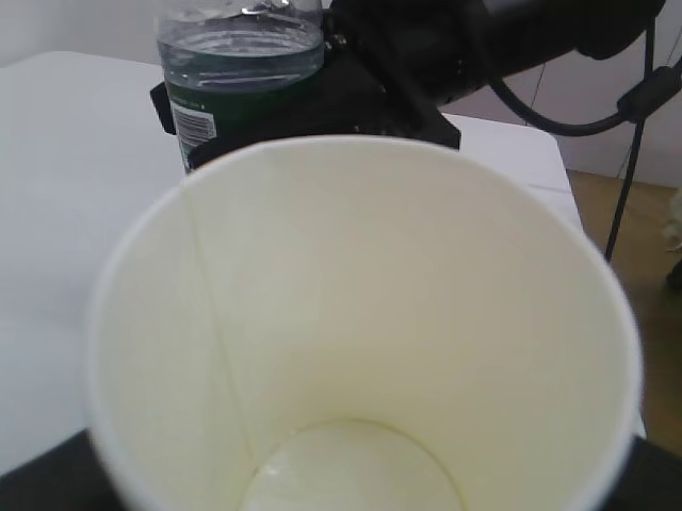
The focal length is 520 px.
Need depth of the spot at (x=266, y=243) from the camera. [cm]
10.9 centimeters
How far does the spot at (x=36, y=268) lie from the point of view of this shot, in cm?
29.9 centimeters
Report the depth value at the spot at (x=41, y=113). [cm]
46.4 centimeters
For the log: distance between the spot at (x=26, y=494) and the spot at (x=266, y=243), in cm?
5.9 centimeters
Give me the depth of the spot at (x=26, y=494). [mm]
63 millimeters
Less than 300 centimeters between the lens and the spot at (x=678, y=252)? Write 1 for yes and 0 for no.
1
